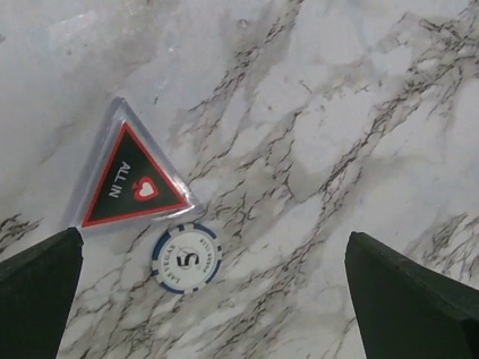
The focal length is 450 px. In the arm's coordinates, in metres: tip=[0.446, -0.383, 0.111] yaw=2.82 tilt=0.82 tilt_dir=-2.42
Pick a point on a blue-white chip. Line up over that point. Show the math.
Blue-white chip: pixel (187, 253)
Where the gripper would land: (144, 200)
Gap right in the picture ≈ 0.025 m
Gap up in the picture ≈ -0.034 m
Picture right, in the arm's axes = (cos(yaw), sin(yaw)) = (cos(2.82), sin(2.82)) = (-0.949, 0.316)
Picture up, in the arm's axes = (-sin(yaw), cos(yaw)) = (-0.316, -0.949)
Move = gap right × picture right + gap up × picture up = 0.025 × (-0.949, 0.316) + (-0.034) × (-0.316, -0.949) = (-0.013, 0.040) m
New position = tip + move = (0.446, -0.383) + (-0.013, 0.040) = (0.433, -0.343) m
Distance to move = √((-0.013)² + 0.040²) = 0.042 m
Already lined up (within 0.02 m)? 0.042 ≥ 0.02, so no
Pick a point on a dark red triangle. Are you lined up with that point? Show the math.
Dark red triangle: pixel (136, 188)
Where the gripper would land: (144, 200)
Gap right in the picture ≈ -0.003 m
Gap up in the picture ≈ 0.006 m
Picture right, in the arm's axes = (cos(yaw), sin(yaw)) = (cos(2.82), sin(2.82)) = (-0.949, 0.316)
Picture up, in the arm's axes = (-sin(yaw), cos(yaw)) = (-0.316, -0.949)
Move = gap right × picture right + gap up × picture up = -0.003 × (-0.949, 0.316) + 0.006 × (-0.316, -0.949) = (0.001, -0.007) m
New position = tip + move = (0.446, -0.383) + (0.001, -0.007) = (0.447, -0.390) m
Distance to move = √(0.001² + (-0.007)²) = 0.007 m
Lined up (within 0.02 m)? 0.007 < 0.02, so yes
